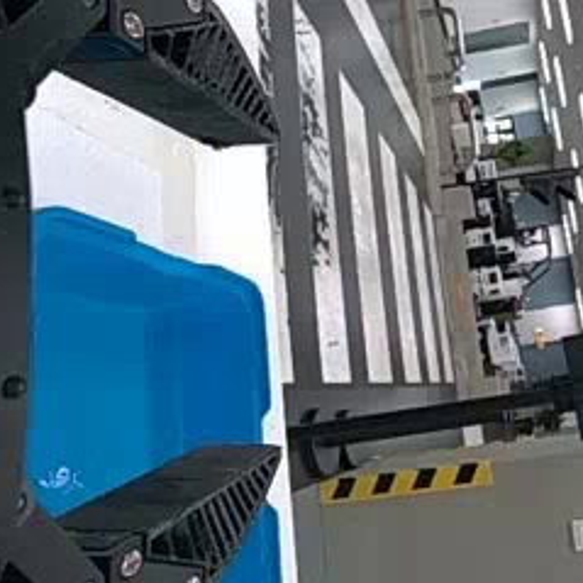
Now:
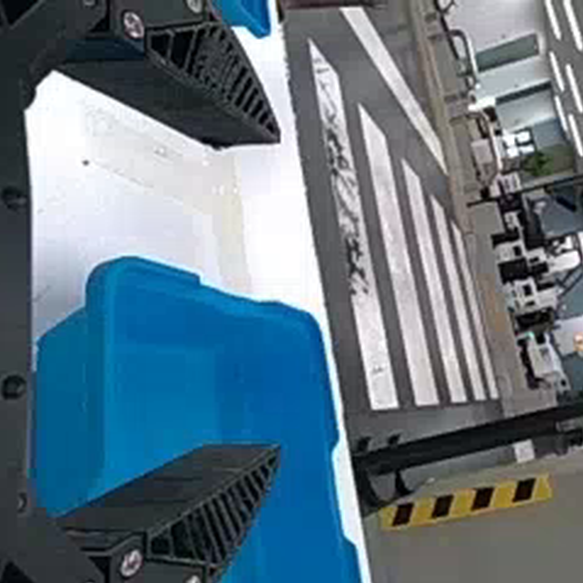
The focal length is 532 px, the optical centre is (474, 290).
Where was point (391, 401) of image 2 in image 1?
[344, 375]
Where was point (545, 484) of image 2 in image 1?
[487, 469]
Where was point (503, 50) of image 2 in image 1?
[493, 34]
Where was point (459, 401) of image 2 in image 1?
[414, 381]
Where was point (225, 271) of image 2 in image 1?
[169, 231]
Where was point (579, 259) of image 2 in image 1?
[547, 253]
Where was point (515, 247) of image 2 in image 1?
[485, 234]
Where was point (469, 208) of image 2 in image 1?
[443, 190]
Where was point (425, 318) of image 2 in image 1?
[387, 296]
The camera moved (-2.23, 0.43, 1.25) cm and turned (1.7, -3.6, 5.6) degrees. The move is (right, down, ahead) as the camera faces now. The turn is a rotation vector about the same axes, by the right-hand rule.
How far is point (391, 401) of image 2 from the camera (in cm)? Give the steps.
Same point in image 1: (344, 375)
Lens distortion: small
Corrected for the turn = (344, 375) rotated by (-1.7, 3.6, -5.6) degrees = (388, 401)
Parallax in x = 388 - 391 = -3 px, too small to triangulate
Depth by eye ~ 297.0 cm
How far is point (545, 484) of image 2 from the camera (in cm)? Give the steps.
Same point in image 1: (487, 469)
Lens distortion: small
Corrected for the turn = (487, 469) rotated by (-1.7, 3.6, -5.6) degrees = (539, 484)
Parallax in x = 539 - 545 = -6 px, too small to triangulate
Depth by eye ~ 228.9 cm
